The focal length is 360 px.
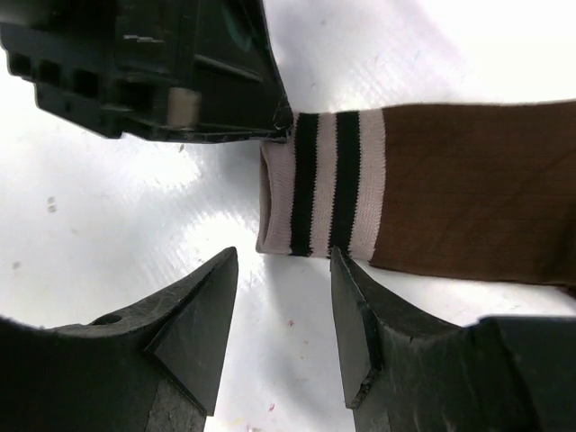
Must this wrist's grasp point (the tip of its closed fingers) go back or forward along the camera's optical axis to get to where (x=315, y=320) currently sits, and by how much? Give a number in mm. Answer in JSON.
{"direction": "forward", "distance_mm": 24}

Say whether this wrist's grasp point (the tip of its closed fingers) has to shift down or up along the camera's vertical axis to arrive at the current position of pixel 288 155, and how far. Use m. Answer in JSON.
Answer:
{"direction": "up", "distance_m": 0.047}

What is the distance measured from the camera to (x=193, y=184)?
188 millimetres

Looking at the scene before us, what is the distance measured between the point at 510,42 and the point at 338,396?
19.0 cm

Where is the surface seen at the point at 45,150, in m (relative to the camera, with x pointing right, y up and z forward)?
(-0.145, 0.037, 0.203)

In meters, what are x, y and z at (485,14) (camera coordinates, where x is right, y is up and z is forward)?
(0.094, 0.098, 0.172)

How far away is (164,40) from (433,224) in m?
0.13

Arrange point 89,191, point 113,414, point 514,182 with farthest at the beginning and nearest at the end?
1. point 89,191
2. point 514,182
3. point 113,414

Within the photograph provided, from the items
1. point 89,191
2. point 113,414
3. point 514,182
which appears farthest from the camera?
point 89,191

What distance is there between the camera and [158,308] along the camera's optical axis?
0.279 feet

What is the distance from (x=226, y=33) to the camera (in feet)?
0.38

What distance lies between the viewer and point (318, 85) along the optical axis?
182 millimetres

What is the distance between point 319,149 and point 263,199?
1.42 inches

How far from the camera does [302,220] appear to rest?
169mm

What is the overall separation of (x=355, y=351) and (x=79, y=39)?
0.320 ft

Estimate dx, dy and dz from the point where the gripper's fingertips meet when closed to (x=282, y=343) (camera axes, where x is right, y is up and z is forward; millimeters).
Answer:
(-1, -45, 26)

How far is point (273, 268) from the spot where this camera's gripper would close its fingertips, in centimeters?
3.1

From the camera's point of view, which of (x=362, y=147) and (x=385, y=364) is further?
(x=362, y=147)

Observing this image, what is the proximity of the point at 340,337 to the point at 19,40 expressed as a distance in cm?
12.9

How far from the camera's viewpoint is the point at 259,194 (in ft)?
0.60

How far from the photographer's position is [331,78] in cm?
18.1

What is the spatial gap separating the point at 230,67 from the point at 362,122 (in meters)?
0.07

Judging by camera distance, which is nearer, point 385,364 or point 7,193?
point 385,364

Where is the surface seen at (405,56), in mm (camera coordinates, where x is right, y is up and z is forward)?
(55, 79, 177)

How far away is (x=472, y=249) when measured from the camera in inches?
6.30

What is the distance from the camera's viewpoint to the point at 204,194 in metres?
0.19

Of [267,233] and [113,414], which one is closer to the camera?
[113,414]
